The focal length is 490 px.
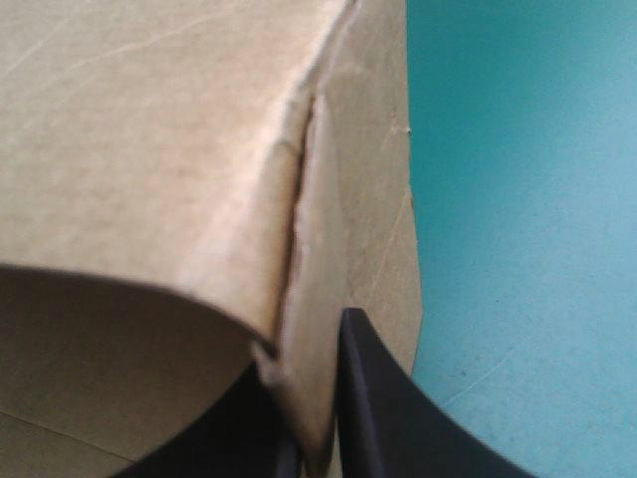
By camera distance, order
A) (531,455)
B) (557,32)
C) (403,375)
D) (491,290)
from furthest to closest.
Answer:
1. (557,32)
2. (491,290)
3. (531,455)
4. (403,375)

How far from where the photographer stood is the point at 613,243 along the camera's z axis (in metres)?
0.235

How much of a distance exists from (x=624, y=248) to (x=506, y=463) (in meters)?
0.208

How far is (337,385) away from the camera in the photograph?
10.0 centimetres

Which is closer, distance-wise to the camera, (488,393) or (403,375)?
(403,375)

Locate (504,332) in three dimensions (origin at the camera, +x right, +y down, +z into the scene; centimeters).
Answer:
(8.4, 5.3, 22.4)

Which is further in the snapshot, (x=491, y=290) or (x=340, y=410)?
(x=491, y=290)

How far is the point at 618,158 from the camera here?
26.0cm

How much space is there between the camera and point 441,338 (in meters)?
0.229

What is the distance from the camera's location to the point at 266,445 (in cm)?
6.6

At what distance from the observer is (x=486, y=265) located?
0.244 m

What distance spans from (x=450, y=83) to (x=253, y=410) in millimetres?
287

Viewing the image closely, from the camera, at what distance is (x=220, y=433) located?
0.069m

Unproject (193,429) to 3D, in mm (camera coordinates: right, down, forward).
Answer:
(-18, 30, 70)

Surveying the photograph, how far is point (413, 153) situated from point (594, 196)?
0.097 m

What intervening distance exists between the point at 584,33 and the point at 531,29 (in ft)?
0.105

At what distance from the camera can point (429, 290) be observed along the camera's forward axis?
0.243 metres
